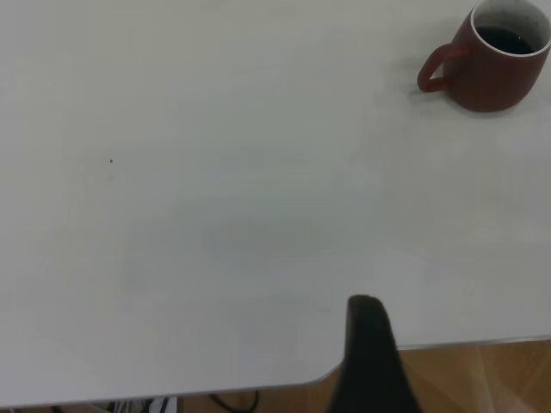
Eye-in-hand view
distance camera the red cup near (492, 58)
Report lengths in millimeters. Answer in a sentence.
The depth of the red cup near (492, 58) is 515 mm.

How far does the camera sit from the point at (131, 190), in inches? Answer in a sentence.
Along the camera's viewing axis, the point at (131, 190) is 20.9 in out.

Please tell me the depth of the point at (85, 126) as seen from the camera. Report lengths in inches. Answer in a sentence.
From the lens, the point at (85, 126) is about 22.2 in away.

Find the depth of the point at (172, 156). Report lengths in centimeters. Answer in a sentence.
The depth of the point at (172, 156) is 54.9 cm.

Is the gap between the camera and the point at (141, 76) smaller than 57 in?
Yep

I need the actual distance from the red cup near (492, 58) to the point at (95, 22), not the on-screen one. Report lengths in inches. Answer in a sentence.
The straight-line distance between the red cup near (492, 58) and the point at (95, 22) is 17.5 in.

